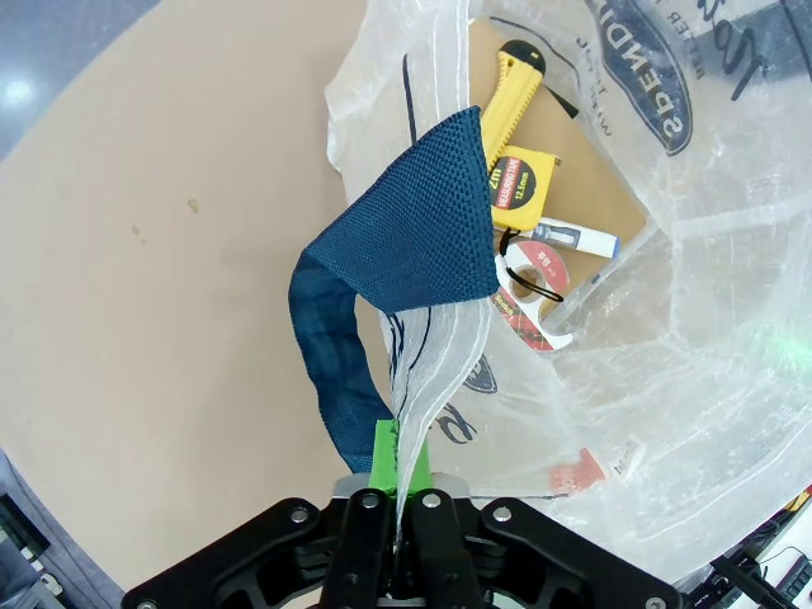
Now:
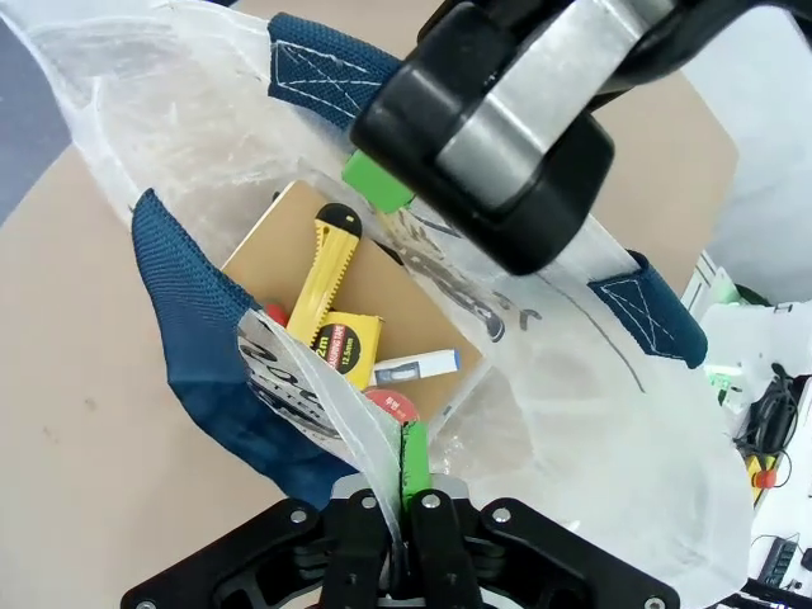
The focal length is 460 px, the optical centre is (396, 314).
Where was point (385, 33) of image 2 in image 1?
out of view
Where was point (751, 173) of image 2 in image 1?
out of view
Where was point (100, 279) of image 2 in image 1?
[239, 76]
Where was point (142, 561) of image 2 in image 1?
[205, 378]
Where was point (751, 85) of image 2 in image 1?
out of view
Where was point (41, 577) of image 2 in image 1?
[84, 382]
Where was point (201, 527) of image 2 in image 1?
[281, 351]
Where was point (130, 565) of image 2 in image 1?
[189, 380]
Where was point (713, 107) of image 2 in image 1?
out of view
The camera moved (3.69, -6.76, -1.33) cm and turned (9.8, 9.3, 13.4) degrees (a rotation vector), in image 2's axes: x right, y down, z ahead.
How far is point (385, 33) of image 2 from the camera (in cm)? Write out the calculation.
Same point in image 1: out of view, so can't triangulate
Depth ≈ 43.1 cm
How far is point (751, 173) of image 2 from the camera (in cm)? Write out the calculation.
Same point in image 1: out of view, so can't triangulate
Depth ≈ 68.8 cm
